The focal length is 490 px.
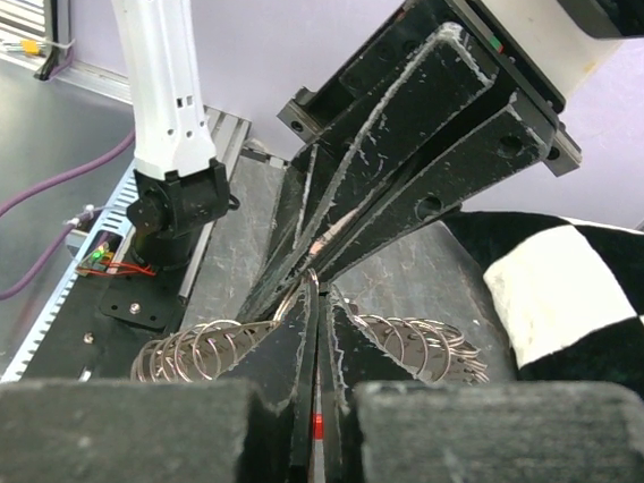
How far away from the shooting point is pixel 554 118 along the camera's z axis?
0.154 metres

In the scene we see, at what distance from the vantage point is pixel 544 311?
59.5 centimetres

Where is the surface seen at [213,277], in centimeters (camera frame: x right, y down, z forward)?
(-12.8, 4.2, 58.2)

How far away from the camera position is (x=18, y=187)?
0.562 m

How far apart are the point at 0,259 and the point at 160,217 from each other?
0.188 meters

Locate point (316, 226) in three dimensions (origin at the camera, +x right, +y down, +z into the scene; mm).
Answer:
(-2, -5, 166)

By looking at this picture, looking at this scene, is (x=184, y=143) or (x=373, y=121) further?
(x=184, y=143)

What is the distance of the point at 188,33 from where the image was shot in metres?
0.411

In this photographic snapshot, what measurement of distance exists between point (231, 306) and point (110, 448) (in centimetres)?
54.4

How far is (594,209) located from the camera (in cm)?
85.2

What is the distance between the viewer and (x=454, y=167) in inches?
6.22

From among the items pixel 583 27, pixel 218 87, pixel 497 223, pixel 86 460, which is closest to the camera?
pixel 86 460

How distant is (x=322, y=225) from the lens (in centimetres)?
16.6

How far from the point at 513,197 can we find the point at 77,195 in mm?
681

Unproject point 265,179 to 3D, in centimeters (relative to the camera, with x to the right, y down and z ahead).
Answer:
(-8.3, -9.2, 72.7)

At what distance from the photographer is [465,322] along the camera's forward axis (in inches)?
26.62

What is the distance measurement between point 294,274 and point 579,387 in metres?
0.137

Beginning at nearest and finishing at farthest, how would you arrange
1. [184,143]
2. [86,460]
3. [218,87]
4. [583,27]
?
[86,460] → [583,27] → [184,143] → [218,87]

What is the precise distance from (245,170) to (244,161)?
2.1 centimetres

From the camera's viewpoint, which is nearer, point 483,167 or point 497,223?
point 483,167

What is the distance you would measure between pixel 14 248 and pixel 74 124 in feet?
0.725

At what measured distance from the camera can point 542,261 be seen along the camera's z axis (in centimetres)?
61.8

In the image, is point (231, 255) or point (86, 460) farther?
point (231, 255)
